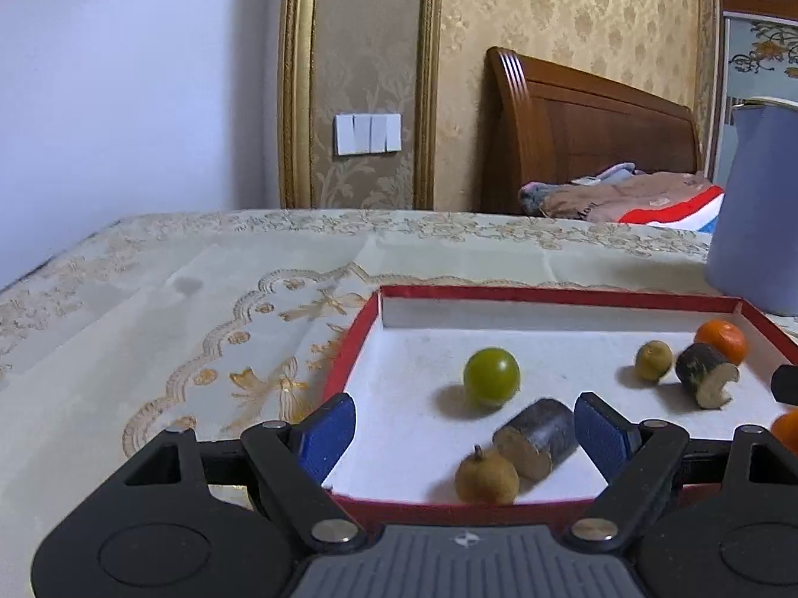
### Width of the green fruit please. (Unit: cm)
3.3 cm

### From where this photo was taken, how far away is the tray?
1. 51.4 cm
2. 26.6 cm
2.

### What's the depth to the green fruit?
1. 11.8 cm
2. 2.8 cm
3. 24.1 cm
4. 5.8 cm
3.

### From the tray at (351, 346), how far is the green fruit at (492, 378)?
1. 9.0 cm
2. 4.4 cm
1.

